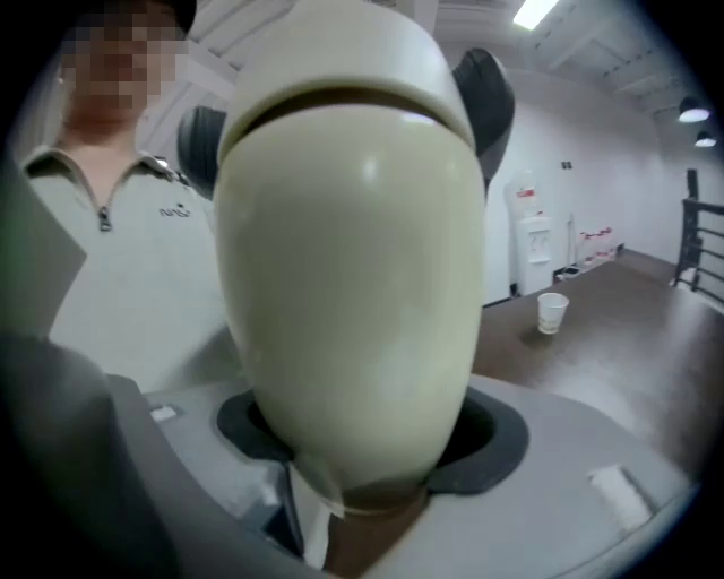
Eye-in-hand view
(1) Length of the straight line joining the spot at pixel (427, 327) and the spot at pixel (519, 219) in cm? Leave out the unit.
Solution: 196
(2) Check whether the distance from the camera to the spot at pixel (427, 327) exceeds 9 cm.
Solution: nope
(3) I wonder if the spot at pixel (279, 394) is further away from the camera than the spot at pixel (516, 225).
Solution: nope
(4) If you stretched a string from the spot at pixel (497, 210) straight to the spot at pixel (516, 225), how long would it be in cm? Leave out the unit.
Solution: 37
